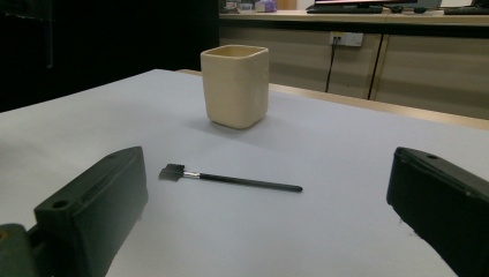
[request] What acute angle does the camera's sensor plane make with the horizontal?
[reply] ~61 deg
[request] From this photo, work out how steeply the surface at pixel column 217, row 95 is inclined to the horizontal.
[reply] ~88 deg
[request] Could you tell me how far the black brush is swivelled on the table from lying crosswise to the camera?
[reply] ~2 deg
